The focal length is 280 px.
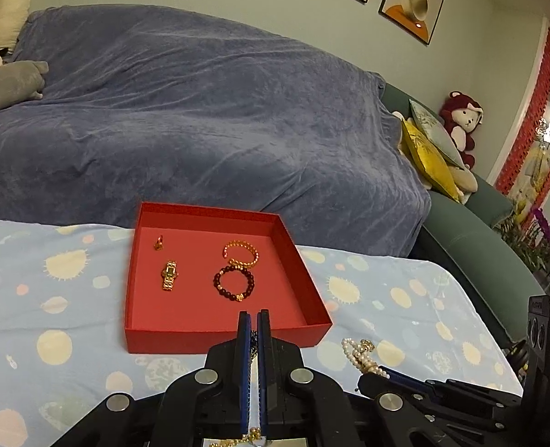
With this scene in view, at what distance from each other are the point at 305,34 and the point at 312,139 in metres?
0.749

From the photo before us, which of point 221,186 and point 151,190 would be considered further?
point 221,186

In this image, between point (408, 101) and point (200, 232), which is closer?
point (200, 232)

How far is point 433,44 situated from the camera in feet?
5.139

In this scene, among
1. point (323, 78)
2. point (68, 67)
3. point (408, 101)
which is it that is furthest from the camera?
point (408, 101)

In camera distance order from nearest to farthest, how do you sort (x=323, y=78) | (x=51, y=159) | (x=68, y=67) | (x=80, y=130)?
(x=51, y=159), (x=80, y=130), (x=68, y=67), (x=323, y=78)

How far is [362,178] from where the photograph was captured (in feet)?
3.526

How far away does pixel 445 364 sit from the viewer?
1.285 ft

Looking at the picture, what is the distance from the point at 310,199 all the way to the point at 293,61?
79.9cm

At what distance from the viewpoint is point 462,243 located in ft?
3.368

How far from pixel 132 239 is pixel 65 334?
0.195 m

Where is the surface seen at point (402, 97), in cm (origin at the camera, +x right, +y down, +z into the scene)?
(85.3, -85.2, 162.9)

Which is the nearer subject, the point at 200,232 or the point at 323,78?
the point at 200,232

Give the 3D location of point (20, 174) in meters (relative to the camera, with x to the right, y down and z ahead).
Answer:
(-0.766, -0.176, 0.596)

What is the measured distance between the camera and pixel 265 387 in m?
0.077

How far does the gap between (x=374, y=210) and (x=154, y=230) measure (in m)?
0.881

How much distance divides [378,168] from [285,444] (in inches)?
46.53

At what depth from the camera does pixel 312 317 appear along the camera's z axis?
366 mm

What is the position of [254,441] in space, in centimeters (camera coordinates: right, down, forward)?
(-1.7, 21.4, 22.0)

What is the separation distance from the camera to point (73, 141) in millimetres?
661

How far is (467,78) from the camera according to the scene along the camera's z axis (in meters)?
1.773

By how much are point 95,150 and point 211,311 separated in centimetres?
64.5

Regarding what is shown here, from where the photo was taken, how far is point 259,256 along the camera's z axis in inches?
18.38
